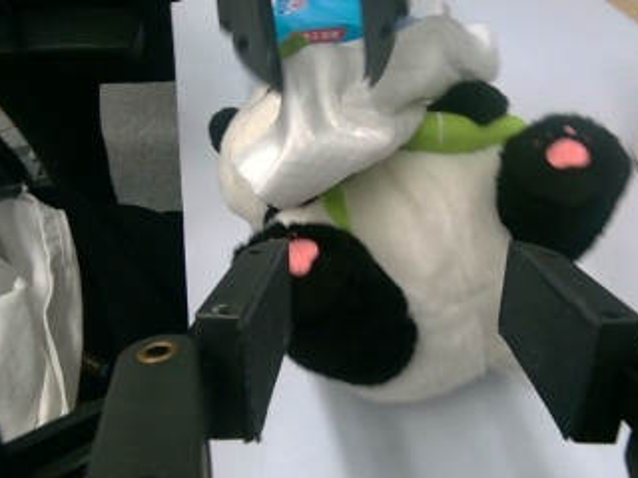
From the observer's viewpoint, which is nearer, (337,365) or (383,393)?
(337,365)

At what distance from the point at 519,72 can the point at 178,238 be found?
14.55 inches

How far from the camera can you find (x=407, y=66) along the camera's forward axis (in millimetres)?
150

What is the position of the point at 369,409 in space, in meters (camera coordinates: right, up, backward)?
(0.027, -0.090, -0.226)

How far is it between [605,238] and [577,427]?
26.2cm

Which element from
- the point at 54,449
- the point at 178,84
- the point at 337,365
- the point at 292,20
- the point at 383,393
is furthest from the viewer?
the point at 178,84

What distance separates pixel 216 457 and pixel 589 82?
1.436 ft

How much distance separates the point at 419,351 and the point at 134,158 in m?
1.414

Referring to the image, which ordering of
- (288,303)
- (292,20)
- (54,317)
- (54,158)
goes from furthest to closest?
1. (54,158)
2. (292,20)
3. (54,317)
4. (288,303)

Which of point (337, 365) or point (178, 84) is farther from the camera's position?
point (178, 84)

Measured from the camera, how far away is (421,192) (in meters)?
0.162

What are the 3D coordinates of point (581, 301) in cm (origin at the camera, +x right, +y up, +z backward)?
(4.5, -1.1, -7.0)

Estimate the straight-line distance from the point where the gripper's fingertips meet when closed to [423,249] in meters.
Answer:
0.050

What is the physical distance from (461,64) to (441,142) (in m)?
0.029

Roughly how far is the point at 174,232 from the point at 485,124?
1.118 feet

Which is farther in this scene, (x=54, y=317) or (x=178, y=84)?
(x=178, y=84)

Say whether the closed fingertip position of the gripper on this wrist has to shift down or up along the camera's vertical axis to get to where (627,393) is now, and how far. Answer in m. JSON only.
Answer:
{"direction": "down", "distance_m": 0.018}

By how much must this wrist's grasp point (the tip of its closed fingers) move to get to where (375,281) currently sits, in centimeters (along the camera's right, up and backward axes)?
(0.1, -0.8, -3.6)

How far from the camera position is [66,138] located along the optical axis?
49.7 cm

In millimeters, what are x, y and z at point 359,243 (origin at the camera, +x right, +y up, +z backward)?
(14, -2, -148)

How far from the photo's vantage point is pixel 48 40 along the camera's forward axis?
16.20 inches

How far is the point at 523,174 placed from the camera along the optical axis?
0.490 feet

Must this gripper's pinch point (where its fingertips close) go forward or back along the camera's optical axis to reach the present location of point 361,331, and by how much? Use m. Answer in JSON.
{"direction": "forward", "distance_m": 0.037}

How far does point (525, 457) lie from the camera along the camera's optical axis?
0.663 feet

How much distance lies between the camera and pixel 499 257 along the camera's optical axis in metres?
0.164

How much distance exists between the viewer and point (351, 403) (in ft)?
0.749

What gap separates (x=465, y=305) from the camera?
0.160 m
